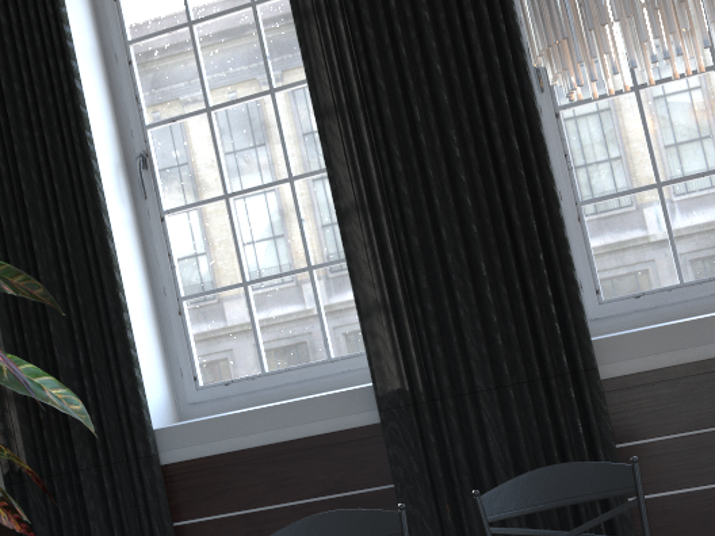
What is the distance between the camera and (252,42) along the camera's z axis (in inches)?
181

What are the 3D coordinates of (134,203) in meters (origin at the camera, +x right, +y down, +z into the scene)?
(-0.88, -0.25, 4.68)

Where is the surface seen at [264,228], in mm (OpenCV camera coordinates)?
(-355, -152, 4570)

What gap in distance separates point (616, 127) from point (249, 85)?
4.48ft

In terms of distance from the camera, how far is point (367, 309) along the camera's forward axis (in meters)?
4.03

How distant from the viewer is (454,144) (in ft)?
13.0

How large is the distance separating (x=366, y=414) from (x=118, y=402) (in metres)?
0.88

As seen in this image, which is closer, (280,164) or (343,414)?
(343,414)

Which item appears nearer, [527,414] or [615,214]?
[527,414]

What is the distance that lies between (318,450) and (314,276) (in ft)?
2.31

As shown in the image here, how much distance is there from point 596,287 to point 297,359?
1126 mm

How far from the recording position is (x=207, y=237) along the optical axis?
463cm

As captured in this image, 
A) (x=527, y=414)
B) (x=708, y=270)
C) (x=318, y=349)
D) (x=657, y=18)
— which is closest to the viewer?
(x=657, y=18)

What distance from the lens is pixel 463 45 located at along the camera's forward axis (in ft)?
13.0

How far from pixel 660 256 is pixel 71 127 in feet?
7.01

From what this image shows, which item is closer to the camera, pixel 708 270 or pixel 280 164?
pixel 708 270

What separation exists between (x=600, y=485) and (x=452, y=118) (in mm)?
1480

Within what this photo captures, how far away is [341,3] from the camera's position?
4098 mm

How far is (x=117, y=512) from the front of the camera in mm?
4220

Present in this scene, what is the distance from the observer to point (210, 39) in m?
4.64

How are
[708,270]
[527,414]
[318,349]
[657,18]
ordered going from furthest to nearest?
[318,349] → [708,270] → [527,414] → [657,18]

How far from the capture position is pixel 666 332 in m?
3.87

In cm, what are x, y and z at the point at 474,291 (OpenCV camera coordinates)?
(38, 8, 395)
